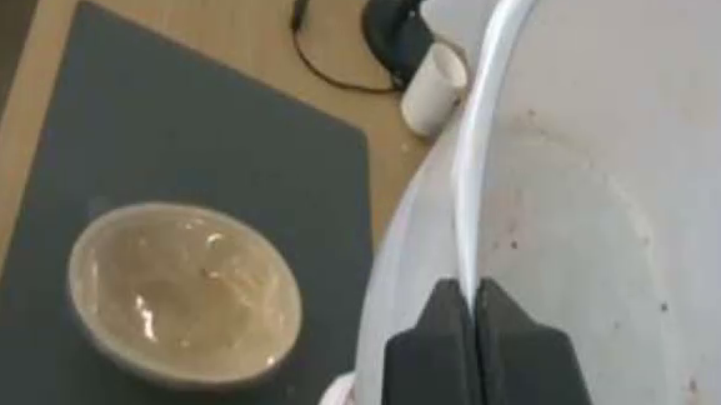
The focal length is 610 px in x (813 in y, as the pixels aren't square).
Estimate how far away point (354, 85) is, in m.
0.943
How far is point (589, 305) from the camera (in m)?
0.241
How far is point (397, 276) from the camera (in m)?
0.177
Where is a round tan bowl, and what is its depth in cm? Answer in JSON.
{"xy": [181, 291], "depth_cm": 62.4}
